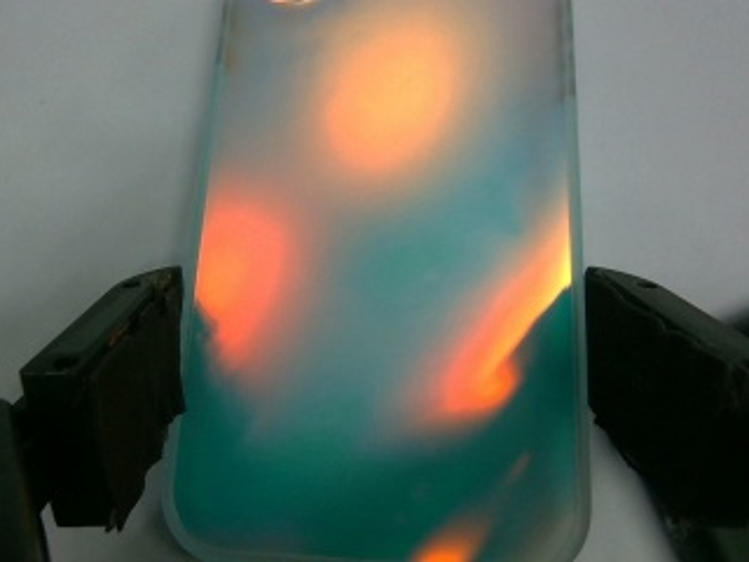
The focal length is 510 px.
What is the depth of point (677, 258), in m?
0.106
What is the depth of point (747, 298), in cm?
10.5
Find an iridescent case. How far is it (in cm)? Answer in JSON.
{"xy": [378, 436], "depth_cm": 8.1}
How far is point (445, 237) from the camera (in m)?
0.088
